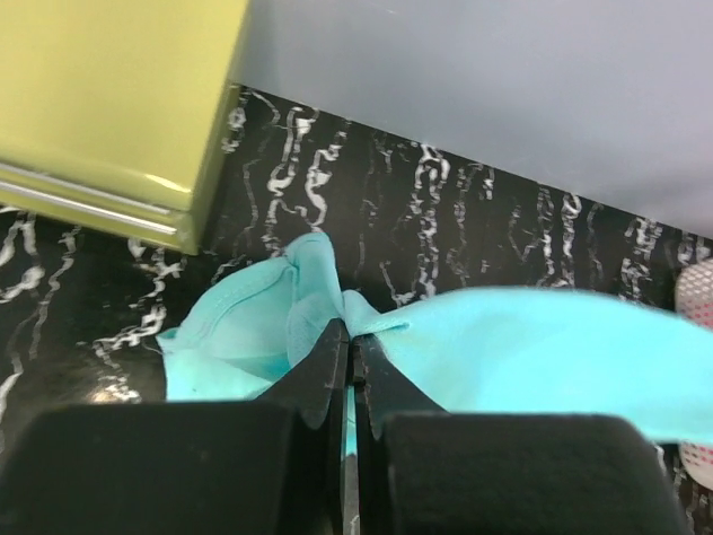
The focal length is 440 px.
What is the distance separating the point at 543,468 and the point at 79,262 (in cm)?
45.1

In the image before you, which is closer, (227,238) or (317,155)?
(227,238)

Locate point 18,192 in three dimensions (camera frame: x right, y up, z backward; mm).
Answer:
(-254, 56, -328)

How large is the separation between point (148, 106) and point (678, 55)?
381mm

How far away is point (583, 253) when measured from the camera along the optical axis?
1.926 ft

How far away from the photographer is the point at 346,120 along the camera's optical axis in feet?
1.653

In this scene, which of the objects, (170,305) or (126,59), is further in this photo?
(170,305)

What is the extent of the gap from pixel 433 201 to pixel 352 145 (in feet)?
0.381

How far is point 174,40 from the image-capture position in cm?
25.6

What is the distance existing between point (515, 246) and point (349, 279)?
0.737 feet

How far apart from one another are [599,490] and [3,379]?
1.524 feet

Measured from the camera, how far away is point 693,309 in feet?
1.981

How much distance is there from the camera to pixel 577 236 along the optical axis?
58.8 centimetres

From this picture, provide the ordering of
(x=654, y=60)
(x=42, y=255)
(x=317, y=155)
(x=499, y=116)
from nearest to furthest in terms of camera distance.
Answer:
(x=654, y=60)
(x=42, y=255)
(x=499, y=116)
(x=317, y=155)

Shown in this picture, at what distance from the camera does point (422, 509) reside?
1.16 inches

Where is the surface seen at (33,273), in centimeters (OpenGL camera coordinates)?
(-28.4, -0.5, -38.3)

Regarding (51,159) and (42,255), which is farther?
(42,255)

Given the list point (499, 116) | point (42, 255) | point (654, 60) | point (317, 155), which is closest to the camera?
point (654, 60)

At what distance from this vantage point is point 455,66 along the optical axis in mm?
388

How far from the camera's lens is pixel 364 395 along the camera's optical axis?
0.273 ft

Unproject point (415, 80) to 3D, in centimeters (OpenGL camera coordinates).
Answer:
(5.6, 17.7, -41.6)

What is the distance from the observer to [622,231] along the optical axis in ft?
2.021

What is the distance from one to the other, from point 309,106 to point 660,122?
353 millimetres
